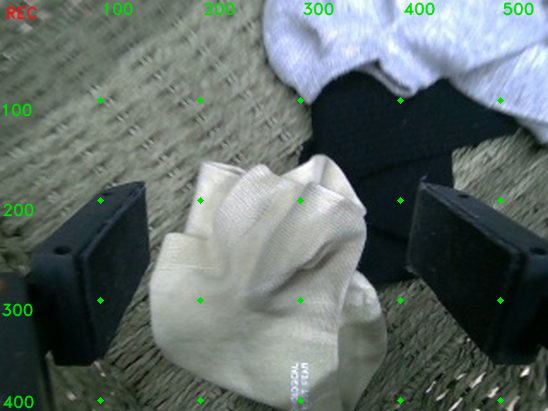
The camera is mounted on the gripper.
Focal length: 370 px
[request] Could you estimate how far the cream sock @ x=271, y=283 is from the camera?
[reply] 14.3 cm
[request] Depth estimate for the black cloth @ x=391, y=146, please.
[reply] 17.7 cm
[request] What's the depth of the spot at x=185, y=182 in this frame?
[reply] 18.4 cm
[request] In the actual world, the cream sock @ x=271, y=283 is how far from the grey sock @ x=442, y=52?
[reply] 13.0 cm
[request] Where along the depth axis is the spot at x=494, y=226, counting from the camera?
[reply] 8.2 cm
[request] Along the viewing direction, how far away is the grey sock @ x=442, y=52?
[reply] 17.2 cm
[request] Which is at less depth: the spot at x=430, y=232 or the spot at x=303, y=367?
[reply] The spot at x=430, y=232
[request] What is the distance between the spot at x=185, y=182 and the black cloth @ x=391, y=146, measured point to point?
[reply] 10.1 cm
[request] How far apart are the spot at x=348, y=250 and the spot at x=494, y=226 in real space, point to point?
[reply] 6.5 cm
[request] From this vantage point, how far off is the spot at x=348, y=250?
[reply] 14.3 cm
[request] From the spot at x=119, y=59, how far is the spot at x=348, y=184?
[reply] 13.2 cm
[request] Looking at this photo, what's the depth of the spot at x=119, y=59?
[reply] 18.7 cm
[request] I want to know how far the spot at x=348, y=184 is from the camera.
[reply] 16.7 cm
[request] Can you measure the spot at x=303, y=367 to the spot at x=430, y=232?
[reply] 8.6 cm
